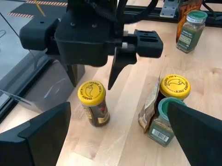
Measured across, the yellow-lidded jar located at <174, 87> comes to 4.9 cm.
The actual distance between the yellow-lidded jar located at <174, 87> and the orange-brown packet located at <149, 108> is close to 5.4 cm.
